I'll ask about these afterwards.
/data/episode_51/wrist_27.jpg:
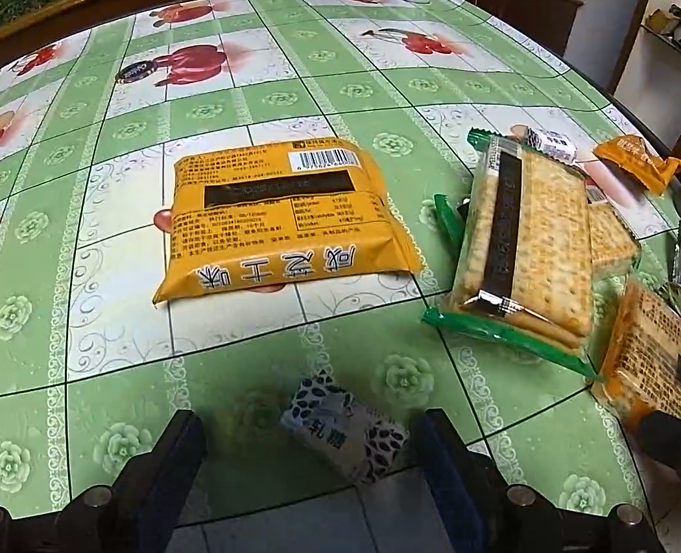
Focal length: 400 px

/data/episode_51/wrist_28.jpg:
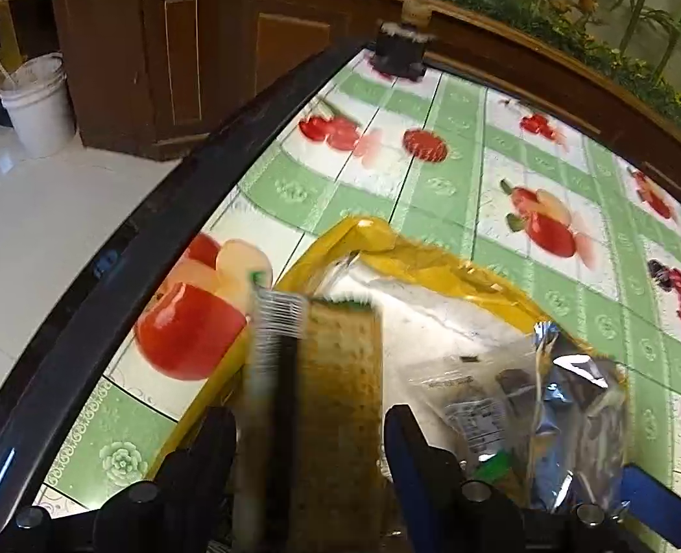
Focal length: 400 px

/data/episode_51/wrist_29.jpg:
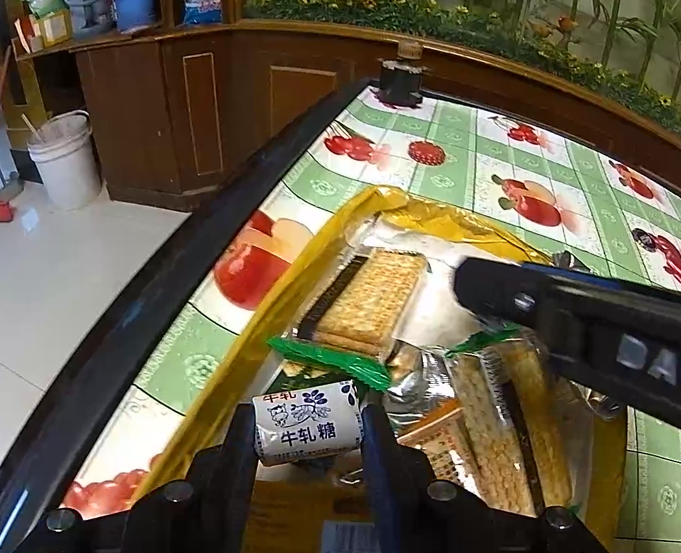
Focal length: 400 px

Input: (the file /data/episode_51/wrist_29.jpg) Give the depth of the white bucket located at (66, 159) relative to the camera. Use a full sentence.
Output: From the lens, the white bucket located at (66, 159) is about 1348 mm away.
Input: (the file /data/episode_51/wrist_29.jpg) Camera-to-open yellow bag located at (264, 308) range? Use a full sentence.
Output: The image puts the open yellow bag located at (264, 308) at a depth of 178 mm.
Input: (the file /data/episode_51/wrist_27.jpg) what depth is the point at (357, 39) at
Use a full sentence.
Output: Looking through the camera, the point at (357, 39) is about 317 mm away.
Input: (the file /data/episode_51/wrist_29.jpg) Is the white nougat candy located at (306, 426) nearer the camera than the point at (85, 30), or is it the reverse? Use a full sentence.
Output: Between the point at (85, 30) and the white nougat candy located at (306, 426), the nearer to the camera turns out to be the white nougat candy located at (306, 426).
